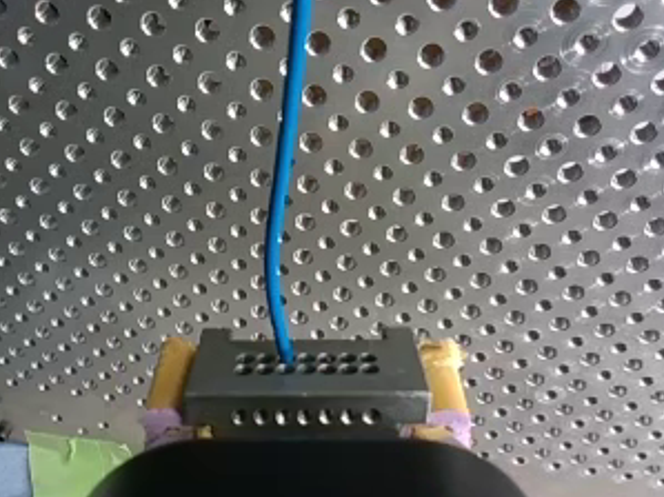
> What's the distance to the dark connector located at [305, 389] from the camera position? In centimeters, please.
10.2 centimeters.
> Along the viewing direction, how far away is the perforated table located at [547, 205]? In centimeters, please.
27.1 centimeters.
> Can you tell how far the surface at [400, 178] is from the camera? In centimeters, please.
27.1 centimeters.
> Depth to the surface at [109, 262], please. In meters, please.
0.317 meters.
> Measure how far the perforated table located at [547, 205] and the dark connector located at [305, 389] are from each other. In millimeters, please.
195 millimeters.
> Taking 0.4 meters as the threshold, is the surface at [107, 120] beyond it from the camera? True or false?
False.
